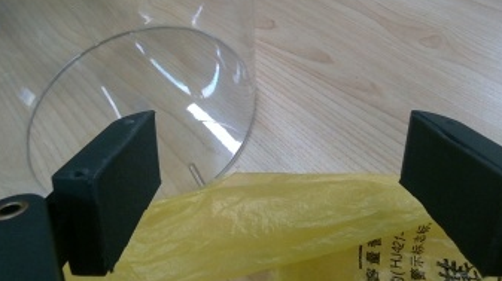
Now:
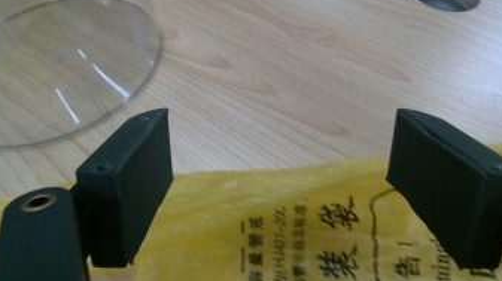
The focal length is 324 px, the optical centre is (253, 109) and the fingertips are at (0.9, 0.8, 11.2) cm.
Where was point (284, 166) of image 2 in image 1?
[393, 169]
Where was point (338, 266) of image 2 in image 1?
[459, 276]
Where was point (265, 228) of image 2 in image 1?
[387, 231]
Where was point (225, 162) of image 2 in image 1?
[334, 159]
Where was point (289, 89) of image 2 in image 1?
[394, 90]
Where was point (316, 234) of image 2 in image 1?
[436, 241]
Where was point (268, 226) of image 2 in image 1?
[390, 230]
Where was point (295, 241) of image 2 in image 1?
[414, 245]
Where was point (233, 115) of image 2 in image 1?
[338, 112]
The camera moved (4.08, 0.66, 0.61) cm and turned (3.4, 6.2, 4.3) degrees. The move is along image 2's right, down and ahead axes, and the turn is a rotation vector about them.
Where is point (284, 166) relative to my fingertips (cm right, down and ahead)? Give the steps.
Match in image 1: (393, 169)
Lens distortion: small
With the camera's turn undone = (393, 169) rotated by (-3.4, -6.2, -4.3) degrees = (359, 177)
Shift in x = 359 - 284 = 75 px
Pixels from centre = 359 - 253 = 106 px
Depth = (focal length * move right - pixels from centre * move ahead) / shift = (324 * 4.08 - 106 * 0.61) / 75 = (1321.92 - 64.66) / 75 = 1257.26 / 75 = 16.8 cm
Right of the camera = (x - centre x) * depth / focal length = (284 - 253) * 16.8 / 324 = 1.6 cm
Down from the camera = (y - centre y) * depth / focal length = (166 - 109) * 16.8 / 324 = 3.0 cm
Offset = (right, down, depth) - fingertips = (1.6, 3.0, 16.8) - (0.9, 0.8, 11.2) = (0.7, 2.2, 5.6) cm
Between the fingers? no
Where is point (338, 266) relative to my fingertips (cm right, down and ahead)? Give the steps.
Match in image 1: (459, 276)
Lens distortion: small
With the camera's turn undone = (459, 276) rotated by (-3.4, -6.2, -4.3) degrees = (430, 275)
Shift in x = 430 - 338 = 92 px
Pixels from centre = 430 - 253 = 177 px
Depth = (focal length * move right - pixels from centre * move ahead) / shift = (324 * 4.08 - 177 * 0.61) / 92 = (1321.92 - 107.97) / 92 = 1213.95 / 92 = 13.2 cm
Right of the camera = (x - centre x) * depth / focal length = (338 - 253) * 13.2 / 324 = 3.5 cm
Down from the camera = (y - centre y) * depth / focal length = (266 - 109) * 13.2 / 324 = 6.4 cm
Offset = (right, down, depth) - fingertips = (3.5, 6.4, 13.2) - (0.9, 0.8, 11.2) = (2.6, 5.6, 2.0) cm
Between the fingers? no
